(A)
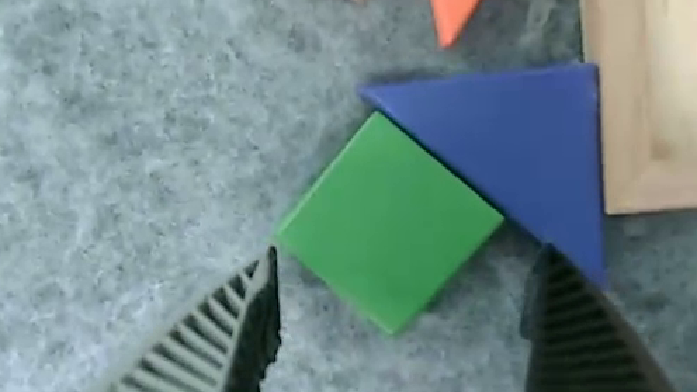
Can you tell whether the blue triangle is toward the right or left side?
right
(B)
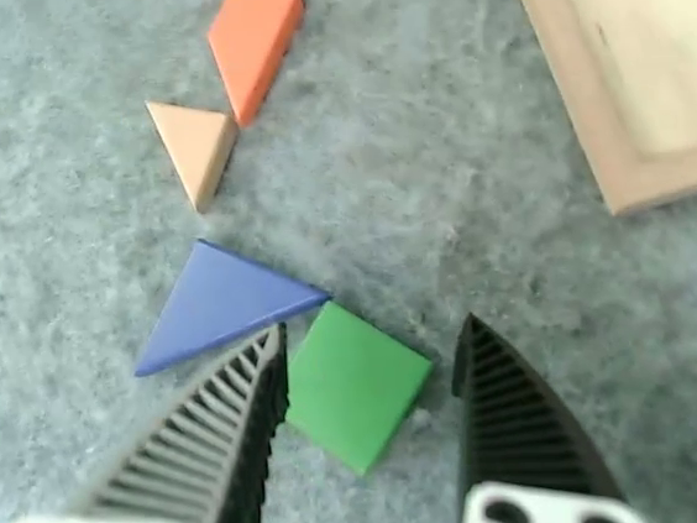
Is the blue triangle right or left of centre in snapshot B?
left
